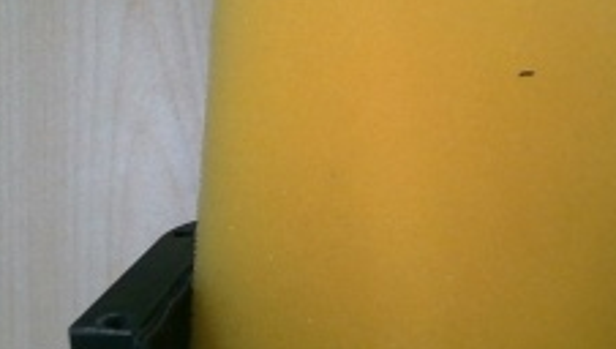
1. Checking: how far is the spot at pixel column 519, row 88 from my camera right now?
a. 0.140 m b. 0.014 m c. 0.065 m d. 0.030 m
c
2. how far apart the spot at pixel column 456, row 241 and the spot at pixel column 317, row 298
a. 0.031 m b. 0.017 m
b
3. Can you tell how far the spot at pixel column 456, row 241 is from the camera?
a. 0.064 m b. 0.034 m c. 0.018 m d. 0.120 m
a
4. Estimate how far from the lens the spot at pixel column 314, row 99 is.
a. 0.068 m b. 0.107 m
a
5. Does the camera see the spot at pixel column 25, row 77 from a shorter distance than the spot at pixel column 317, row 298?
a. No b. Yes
a
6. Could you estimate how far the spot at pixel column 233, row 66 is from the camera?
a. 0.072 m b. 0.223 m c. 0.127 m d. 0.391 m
a
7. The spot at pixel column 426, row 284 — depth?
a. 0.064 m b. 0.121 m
a
